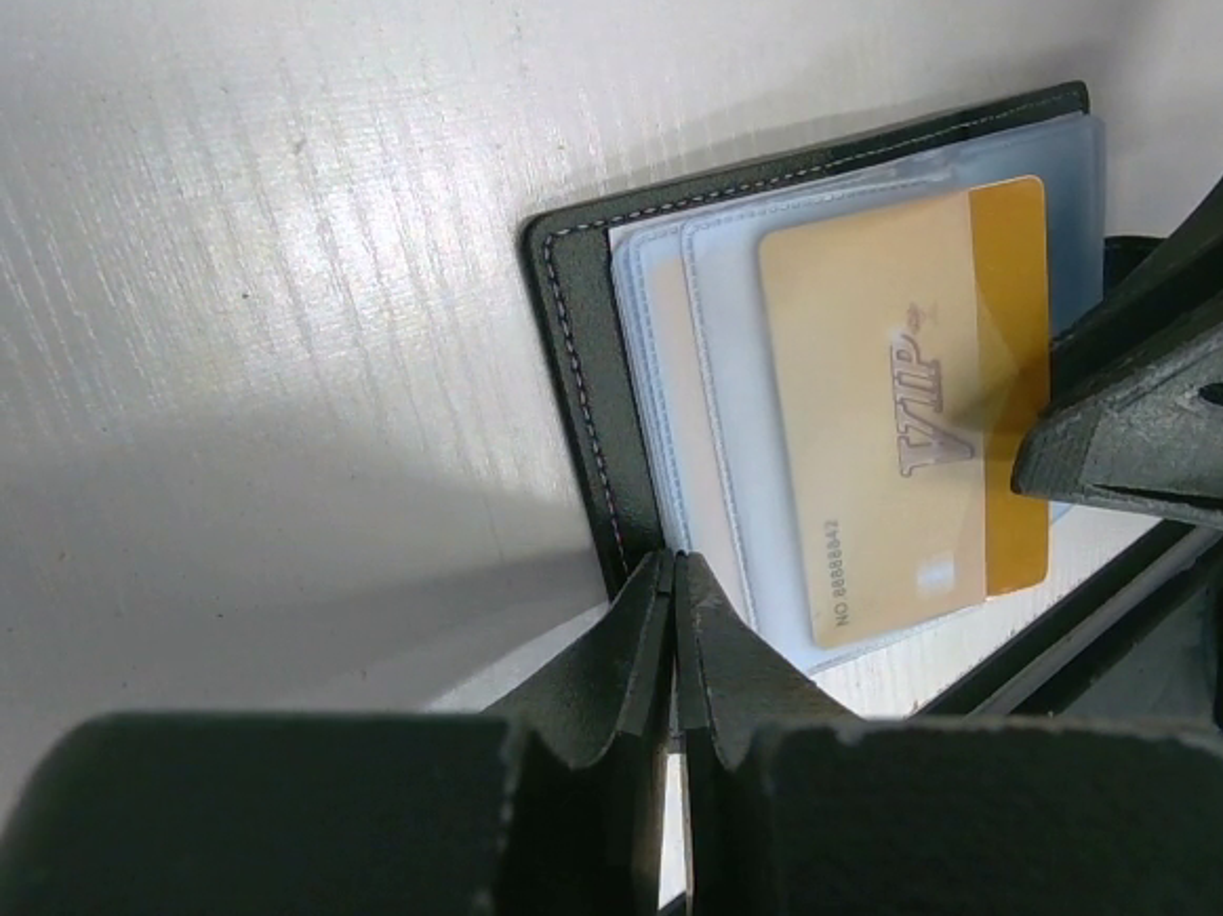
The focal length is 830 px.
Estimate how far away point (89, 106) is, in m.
0.091
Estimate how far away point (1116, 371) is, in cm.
14.7
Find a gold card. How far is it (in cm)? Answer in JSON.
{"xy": [906, 308], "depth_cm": 14.9}
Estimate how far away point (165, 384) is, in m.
0.100
